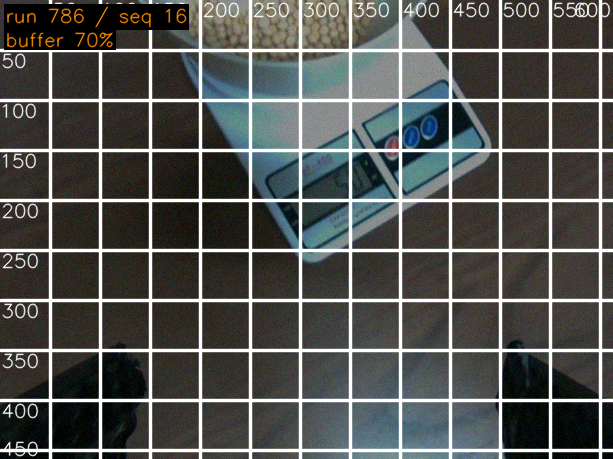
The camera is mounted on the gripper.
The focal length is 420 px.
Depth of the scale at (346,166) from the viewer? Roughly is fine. 0.27 m.
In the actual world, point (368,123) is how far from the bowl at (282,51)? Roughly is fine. 0.07 m.
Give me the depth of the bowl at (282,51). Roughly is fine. 0.25 m.
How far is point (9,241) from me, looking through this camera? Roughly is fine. 0.28 m.
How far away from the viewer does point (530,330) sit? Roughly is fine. 0.27 m.
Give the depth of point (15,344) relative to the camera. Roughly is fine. 0.26 m.
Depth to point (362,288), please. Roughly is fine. 0.27 m.
